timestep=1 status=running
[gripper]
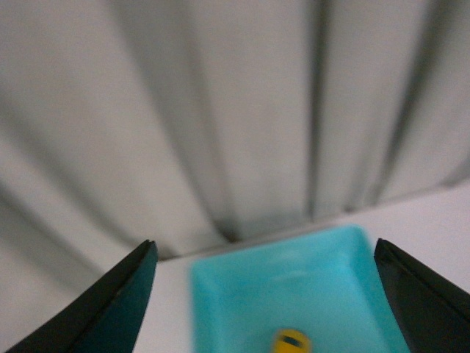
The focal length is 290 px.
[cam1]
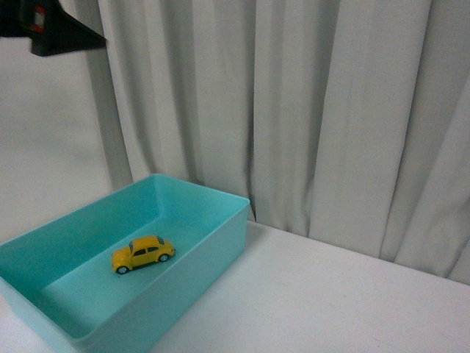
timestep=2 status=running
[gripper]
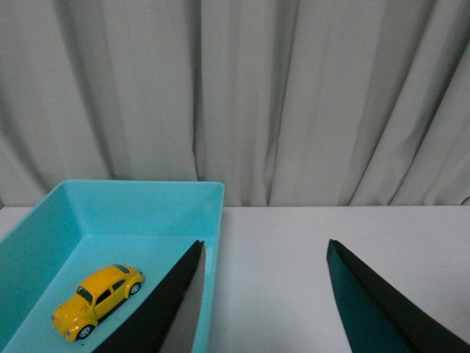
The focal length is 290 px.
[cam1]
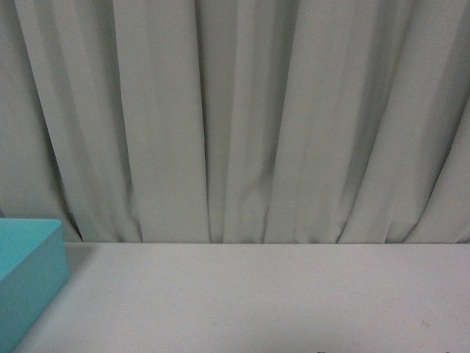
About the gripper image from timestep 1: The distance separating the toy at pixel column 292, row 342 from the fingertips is 13.9 in.
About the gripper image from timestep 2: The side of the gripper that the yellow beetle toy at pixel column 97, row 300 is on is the left.
